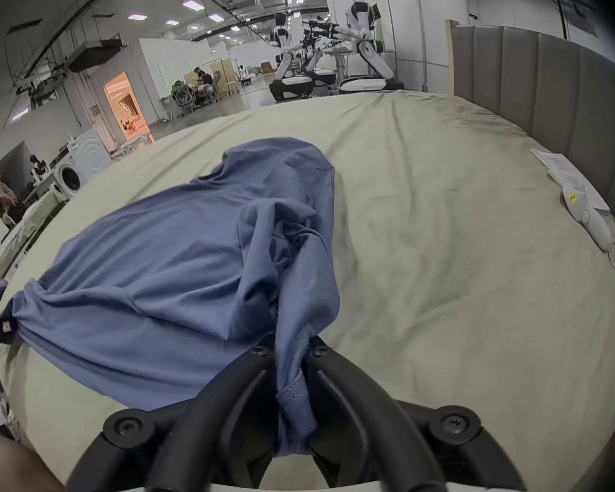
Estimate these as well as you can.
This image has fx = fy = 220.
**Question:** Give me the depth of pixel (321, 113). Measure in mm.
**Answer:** The camera is 530 mm from pixel (321, 113).

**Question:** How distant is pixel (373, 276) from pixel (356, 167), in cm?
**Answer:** About 17.9 cm.

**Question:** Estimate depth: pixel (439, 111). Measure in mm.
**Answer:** Looks like 487 mm.

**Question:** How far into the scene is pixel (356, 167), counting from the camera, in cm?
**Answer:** The camera is 28.9 cm from pixel (356, 167).

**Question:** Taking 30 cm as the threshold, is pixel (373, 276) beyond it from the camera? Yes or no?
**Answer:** No

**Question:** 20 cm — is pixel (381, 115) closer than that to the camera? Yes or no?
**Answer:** No

